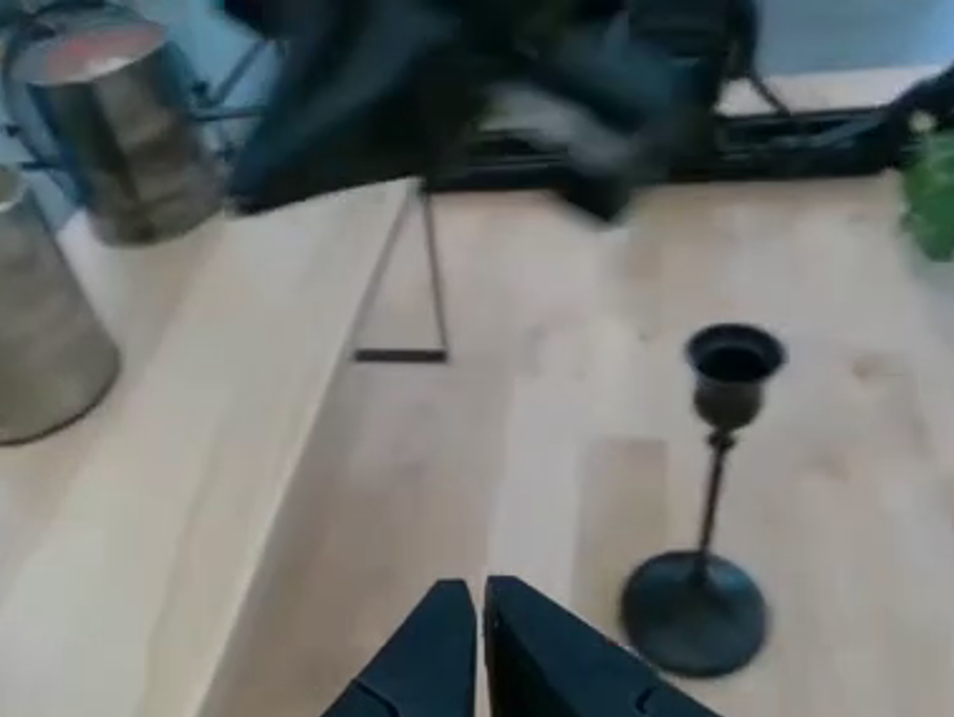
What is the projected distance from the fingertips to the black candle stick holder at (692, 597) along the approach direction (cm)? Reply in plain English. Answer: The forward distance from the fingertips along the approach axis to the black candle stick holder at (692, 597) is 24.9 cm.
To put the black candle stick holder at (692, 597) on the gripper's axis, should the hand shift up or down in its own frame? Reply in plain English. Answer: In the tool frame, the vertical direction toward the black candle stick holder at (692, 597) is down.
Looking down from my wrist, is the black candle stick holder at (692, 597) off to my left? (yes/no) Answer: no
